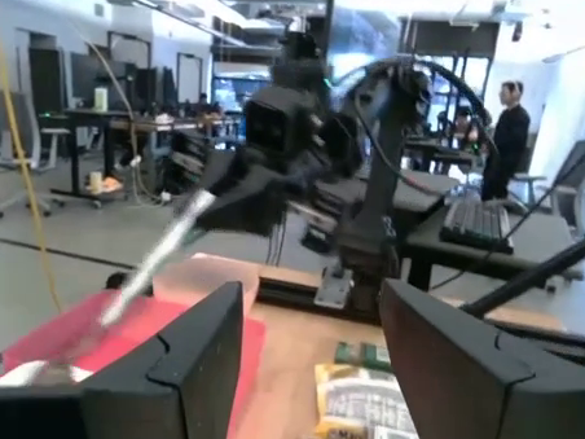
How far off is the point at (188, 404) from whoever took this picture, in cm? 6.0
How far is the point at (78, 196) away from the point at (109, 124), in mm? 771
